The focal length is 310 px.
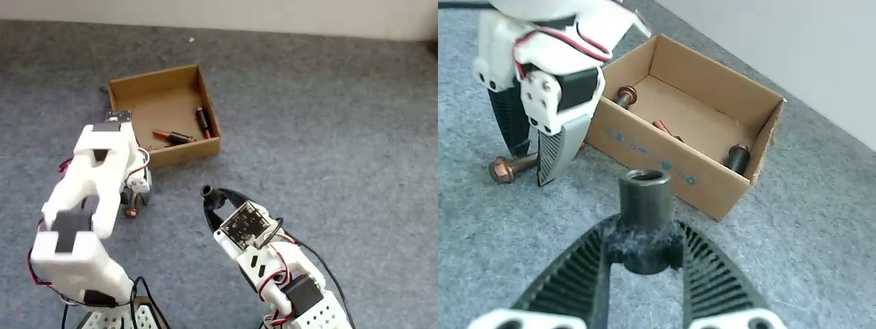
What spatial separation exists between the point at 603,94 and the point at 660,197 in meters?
0.21

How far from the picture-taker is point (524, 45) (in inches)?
6.05

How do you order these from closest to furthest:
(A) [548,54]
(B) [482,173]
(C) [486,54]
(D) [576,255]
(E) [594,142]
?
1. (D) [576,255]
2. (A) [548,54]
3. (C) [486,54]
4. (B) [482,173]
5. (E) [594,142]

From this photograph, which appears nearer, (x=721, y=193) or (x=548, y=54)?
(x=548, y=54)

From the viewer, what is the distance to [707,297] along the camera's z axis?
0.08 m

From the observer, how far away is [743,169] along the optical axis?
285 mm

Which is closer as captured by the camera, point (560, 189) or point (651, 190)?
point (651, 190)

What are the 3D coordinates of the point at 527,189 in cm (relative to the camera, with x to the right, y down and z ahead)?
(-10.0, 1.8, 22.6)

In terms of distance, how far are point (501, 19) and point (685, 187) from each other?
161 mm

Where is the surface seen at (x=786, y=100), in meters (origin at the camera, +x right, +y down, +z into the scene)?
(0.173, -0.091, 0.439)

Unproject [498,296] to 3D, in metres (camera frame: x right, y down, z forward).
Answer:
(-0.094, 0.074, 0.175)

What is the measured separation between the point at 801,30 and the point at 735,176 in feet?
1.00

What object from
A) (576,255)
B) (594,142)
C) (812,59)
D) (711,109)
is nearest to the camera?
(576,255)

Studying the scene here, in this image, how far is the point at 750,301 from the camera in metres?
0.08

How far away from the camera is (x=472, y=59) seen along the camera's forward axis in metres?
0.30

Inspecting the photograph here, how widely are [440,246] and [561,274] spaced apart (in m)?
0.14

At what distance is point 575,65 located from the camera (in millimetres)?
163

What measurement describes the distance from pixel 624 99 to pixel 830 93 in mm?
295

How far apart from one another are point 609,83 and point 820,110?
31.3 centimetres

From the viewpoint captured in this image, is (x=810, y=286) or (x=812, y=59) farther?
(x=812, y=59)

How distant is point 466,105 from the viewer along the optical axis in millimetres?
263

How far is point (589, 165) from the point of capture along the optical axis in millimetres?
256

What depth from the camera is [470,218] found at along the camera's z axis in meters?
0.20
